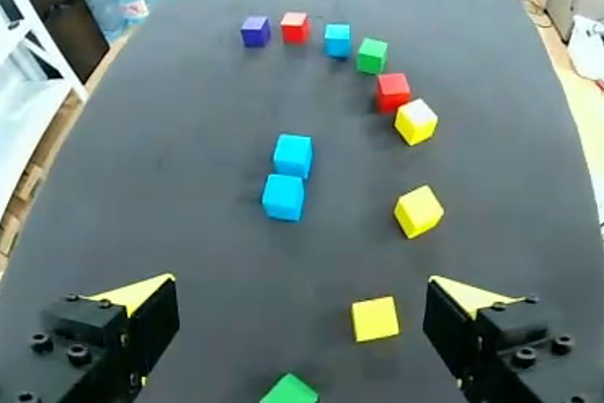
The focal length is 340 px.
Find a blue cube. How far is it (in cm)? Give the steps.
Pixel: (286, 193)
Opposite edges: (279, 219), (286, 177)
Size in pixels = sqrt((286 - 279)^2 + (219 - 177)^2) = 43 px
Physical size ≈ 3.8 cm
Distance = focal length * physical size / size in pixels = 340 * 3.8 / 43 = 30.0 cm
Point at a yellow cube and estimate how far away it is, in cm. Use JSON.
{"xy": [420, 209], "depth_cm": 27.7}
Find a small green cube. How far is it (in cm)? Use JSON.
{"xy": [289, 400], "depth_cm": 20.5}
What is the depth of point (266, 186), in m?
0.308
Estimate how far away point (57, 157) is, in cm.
39.0
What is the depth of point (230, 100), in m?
0.410
